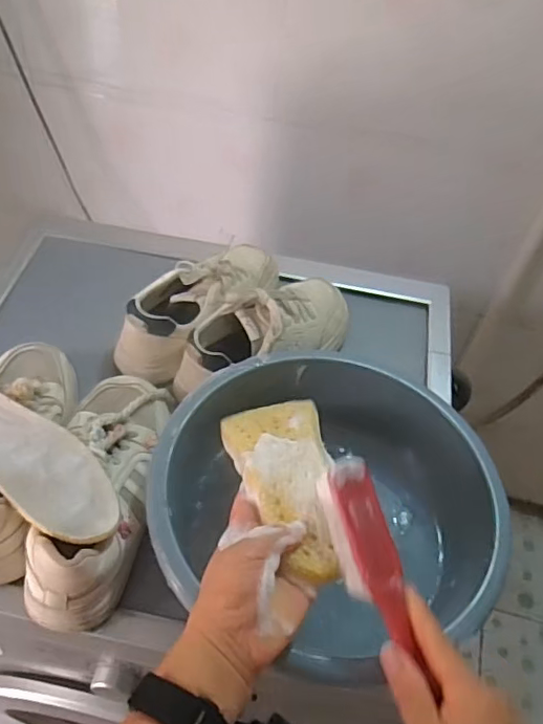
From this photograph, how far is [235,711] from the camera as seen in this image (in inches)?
13.29

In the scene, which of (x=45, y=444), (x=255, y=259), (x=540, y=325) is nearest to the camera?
(x=45, y=444)

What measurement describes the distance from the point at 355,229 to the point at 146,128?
432 millimetres

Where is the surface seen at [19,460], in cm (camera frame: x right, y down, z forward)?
(-22.0, 8.6, 49.6)

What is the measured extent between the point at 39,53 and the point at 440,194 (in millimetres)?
737

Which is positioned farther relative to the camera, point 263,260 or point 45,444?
point 263,260

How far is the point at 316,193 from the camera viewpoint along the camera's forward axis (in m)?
1.107

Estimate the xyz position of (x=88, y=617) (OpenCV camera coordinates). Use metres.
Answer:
(-0.154, 0.215, 0.471)

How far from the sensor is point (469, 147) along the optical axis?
0.996m

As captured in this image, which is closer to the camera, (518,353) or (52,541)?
(52,541)

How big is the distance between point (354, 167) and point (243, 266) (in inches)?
17.08

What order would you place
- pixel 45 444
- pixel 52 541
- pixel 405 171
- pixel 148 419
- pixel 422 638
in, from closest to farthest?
pixel 422 638
pixel 52 541
pixel 45 444
pixel 148 419
pixel 405 171

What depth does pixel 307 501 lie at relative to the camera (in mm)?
424

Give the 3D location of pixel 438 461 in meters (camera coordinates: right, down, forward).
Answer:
(0.158, 0.096, 0.560)

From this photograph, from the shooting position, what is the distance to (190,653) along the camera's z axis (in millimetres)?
349

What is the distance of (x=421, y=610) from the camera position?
38.2 cm

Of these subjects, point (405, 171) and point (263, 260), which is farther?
point (405, 171)

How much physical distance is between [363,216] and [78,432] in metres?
0.754

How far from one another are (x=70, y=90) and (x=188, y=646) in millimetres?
1058

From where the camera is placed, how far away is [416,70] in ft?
3.098

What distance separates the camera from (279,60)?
3.211 ft

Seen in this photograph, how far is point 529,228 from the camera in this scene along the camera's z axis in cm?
101.8

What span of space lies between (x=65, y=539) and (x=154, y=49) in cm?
90.5
